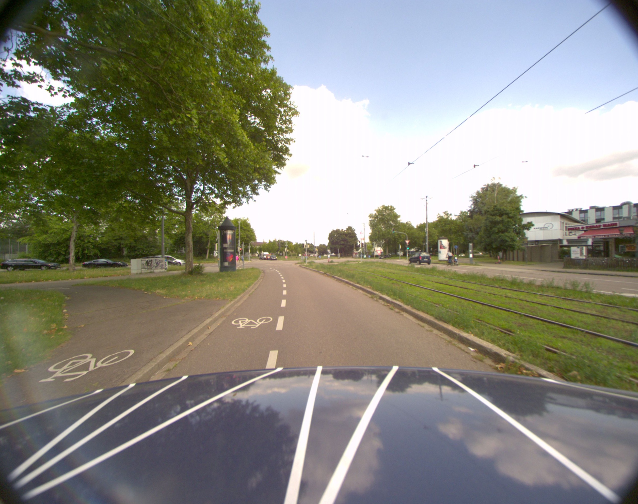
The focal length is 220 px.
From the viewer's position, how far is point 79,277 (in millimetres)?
17573

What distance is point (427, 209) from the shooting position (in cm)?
3652

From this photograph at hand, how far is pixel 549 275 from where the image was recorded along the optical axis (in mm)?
16300

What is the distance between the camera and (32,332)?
14.6ft

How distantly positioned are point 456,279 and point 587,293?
16.1 ft

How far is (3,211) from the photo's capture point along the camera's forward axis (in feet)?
60.7

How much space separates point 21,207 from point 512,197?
171ft

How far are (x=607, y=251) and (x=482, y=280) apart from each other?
24.3 metres

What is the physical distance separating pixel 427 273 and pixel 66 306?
1790 cm

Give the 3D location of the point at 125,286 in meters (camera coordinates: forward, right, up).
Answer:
(11.37, -9.87, -1.61)

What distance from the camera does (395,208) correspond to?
74030 mm

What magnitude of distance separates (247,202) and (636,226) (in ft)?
98.3

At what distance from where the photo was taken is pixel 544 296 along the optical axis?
26.8 ft

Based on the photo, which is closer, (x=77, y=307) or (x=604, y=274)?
(x=77, y=307)

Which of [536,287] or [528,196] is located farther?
[528,196]

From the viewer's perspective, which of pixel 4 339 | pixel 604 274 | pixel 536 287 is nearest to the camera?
pixel 4 339

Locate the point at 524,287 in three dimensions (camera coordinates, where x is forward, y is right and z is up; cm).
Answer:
(941, 858, -139)

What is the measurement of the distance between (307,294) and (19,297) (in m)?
11.3

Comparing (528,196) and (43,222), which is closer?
(43,222)

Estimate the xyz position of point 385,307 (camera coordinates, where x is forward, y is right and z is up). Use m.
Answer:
(6.50, 1.88, -1.53)

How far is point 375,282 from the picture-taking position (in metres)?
13.0

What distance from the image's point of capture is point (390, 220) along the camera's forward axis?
73.1m

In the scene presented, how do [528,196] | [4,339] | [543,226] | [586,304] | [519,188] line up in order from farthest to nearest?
[543,226] > [519,188] > [528,196] > [586,304] > [4,339]
